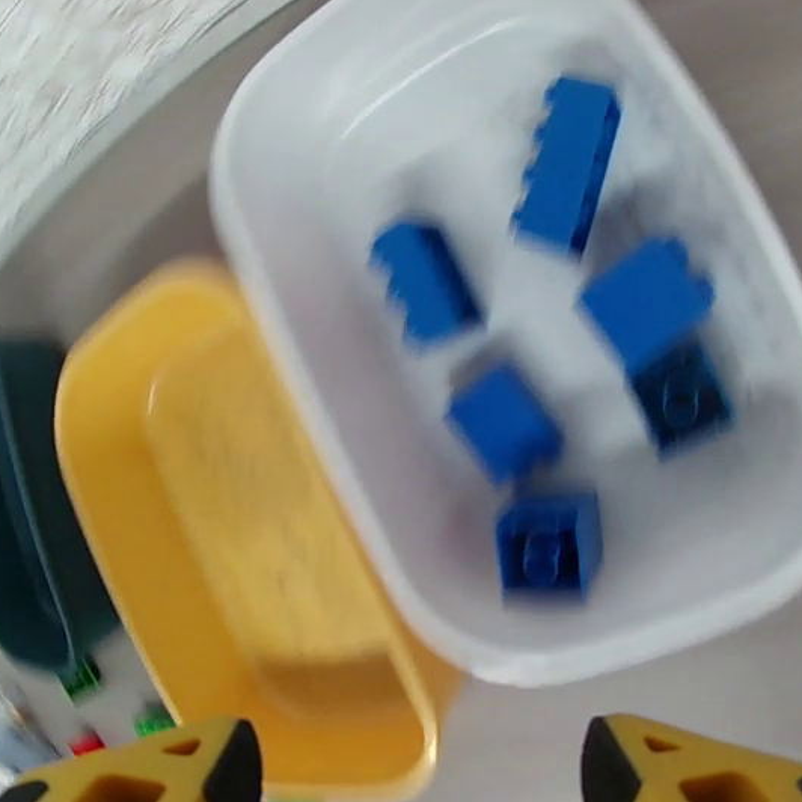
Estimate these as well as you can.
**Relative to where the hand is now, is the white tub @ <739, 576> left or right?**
That's right.

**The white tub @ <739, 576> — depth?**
It's roughly 17.3cm from the lens.

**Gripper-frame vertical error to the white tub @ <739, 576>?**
It's 3.3cm down.

